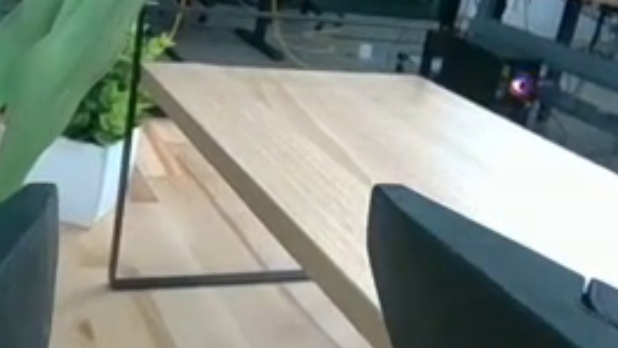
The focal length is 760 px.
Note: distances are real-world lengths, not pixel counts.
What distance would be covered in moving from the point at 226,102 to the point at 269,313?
0.16 metres

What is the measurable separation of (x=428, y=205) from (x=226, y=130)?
0.25 m

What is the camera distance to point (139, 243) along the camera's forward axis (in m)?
0.53

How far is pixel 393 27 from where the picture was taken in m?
5.01

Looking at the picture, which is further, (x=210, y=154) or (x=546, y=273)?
(x=210, y=154)

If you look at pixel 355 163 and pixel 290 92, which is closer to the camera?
pixel 355 163

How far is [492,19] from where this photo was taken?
380.5 cm

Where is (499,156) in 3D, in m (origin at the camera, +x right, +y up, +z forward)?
(0.090, 0.010, 0.395)

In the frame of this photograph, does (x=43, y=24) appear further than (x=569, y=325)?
Yes

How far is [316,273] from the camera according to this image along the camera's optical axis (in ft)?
0.85

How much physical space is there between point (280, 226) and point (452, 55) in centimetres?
343.9

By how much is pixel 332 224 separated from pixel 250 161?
0.184ft

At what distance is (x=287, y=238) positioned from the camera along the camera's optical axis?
0.28 m

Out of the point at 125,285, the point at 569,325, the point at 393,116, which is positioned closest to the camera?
the point at 569,325

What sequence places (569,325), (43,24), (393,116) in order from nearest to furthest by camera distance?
(569,325) → (43,24) → (393,116)

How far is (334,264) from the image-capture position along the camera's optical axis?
0.25 metres

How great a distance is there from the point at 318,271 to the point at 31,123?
0.351 ft

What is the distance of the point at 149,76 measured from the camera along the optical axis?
415mm

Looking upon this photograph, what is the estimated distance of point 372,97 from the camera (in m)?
0.45

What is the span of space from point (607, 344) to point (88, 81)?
159 mm

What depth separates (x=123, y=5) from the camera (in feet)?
0.64

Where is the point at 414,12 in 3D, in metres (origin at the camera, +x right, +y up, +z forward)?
(0.665, 1.046, 5.084)

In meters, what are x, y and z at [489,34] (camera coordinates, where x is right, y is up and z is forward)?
(0.801, 0.641, 3.634)
